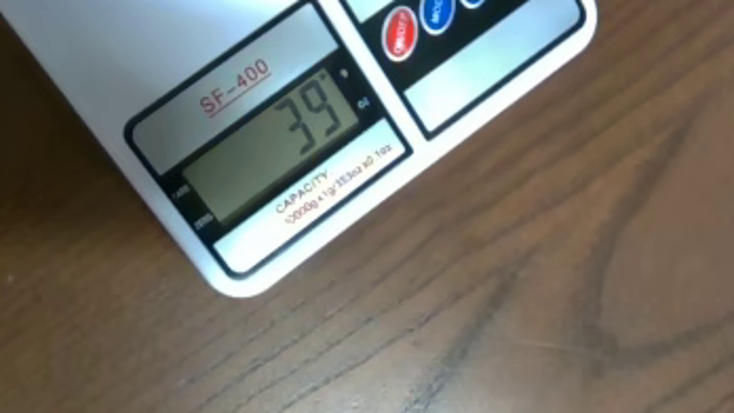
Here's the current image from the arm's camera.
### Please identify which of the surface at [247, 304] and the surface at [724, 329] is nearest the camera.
the surface at [247, 304]

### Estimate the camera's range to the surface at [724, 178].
approx. 10.2 inches

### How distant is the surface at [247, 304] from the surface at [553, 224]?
approx. 4.3 inches

